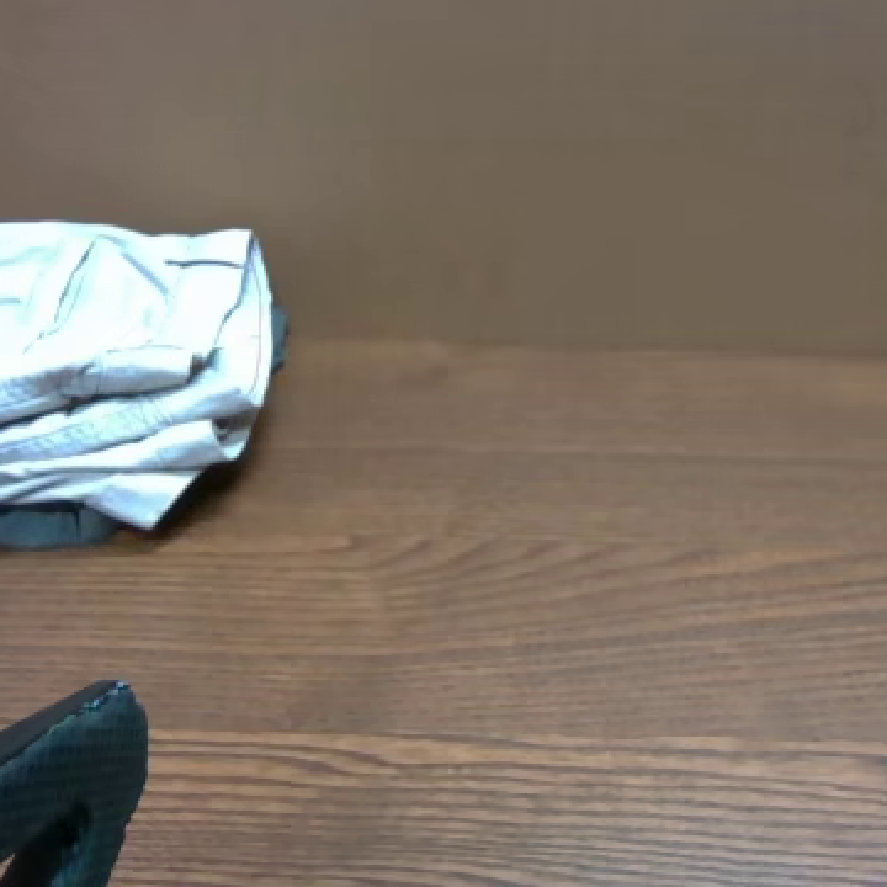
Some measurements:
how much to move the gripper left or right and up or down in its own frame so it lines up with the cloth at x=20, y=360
Left: 24.7 cm; down: 6.0 cm.
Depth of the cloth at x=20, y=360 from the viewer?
38.5 cm.
